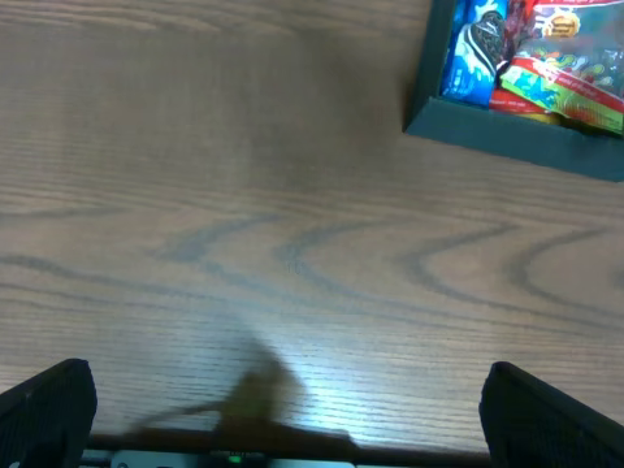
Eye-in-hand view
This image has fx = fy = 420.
the blue Oreo pack at pixel (476, 47) lateral displacement relative to the gripper (cm) ... 14.5 right
the box at pixel (547, 144) sideways distance from gripper (cm) ... 22.1 right
Up or down in image to aim the gripper at the blue Oreo pack at pixel (476, 47) ... up
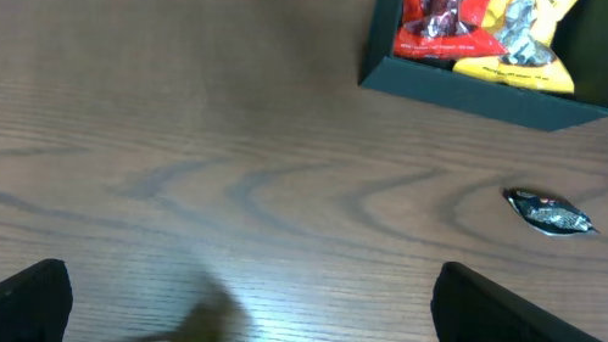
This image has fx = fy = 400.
the box at pixel (584, 45) lateral displacement relative to the gripper (cm) ... 32.1 right
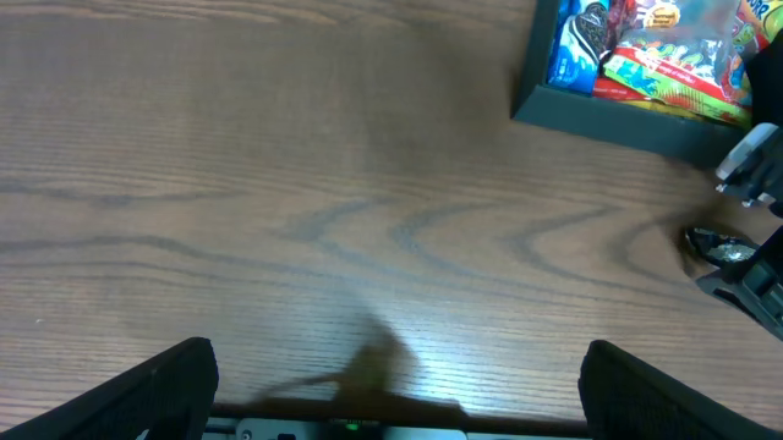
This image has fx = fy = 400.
the box at pixel (691, 141) lateral displacement relative to the gripper (cm) ... 26.1 right
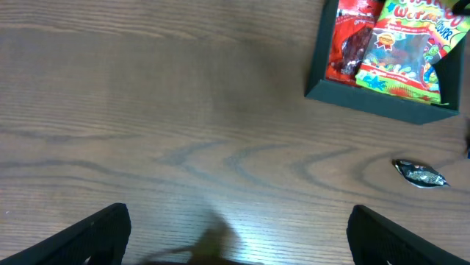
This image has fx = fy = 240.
the box at pixel (328, 91) lateral displacement relative to the gripper (cm) ... 14.0 right
